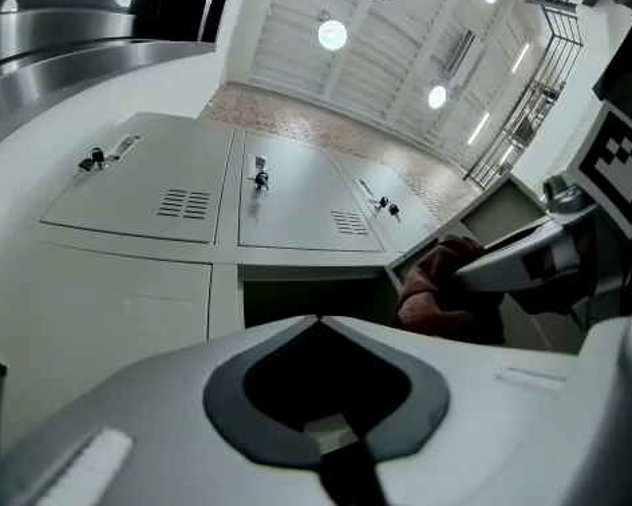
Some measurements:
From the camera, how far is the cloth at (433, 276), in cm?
17.7 cm.
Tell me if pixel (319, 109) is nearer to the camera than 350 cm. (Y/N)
Y.
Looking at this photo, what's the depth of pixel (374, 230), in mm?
407 mm.
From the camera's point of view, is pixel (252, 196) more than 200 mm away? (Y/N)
Y.
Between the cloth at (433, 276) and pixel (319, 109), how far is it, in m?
3.237 m.
